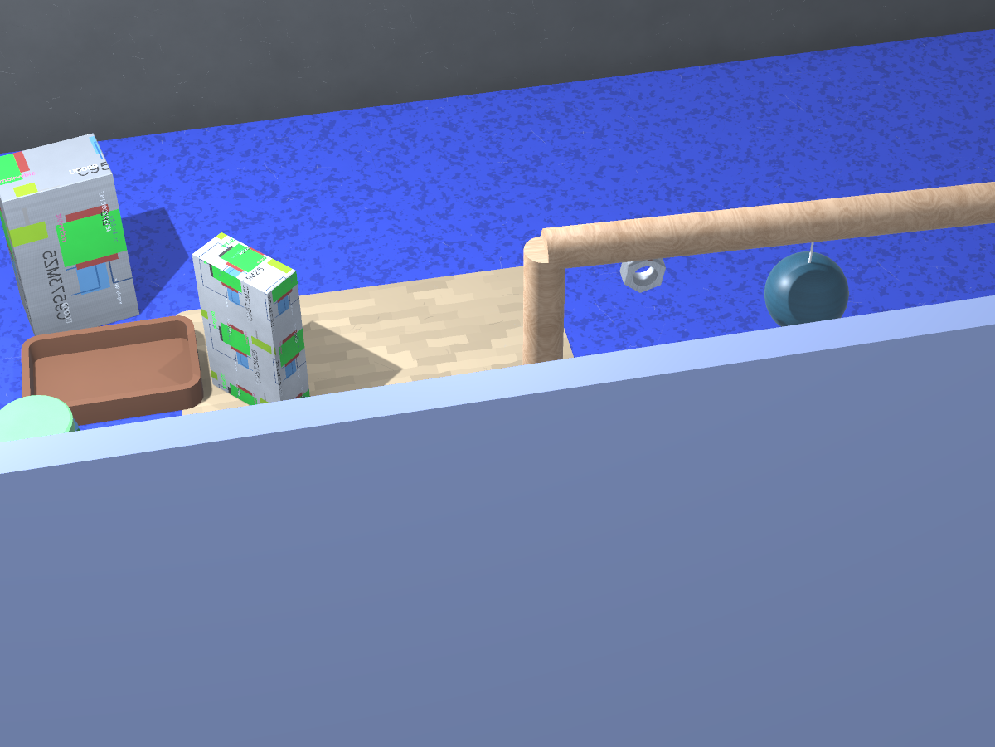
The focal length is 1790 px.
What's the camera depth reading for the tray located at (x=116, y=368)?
1.67 meters

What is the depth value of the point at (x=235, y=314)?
1.56 meters

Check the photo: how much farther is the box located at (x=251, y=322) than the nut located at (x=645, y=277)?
0.35 meters

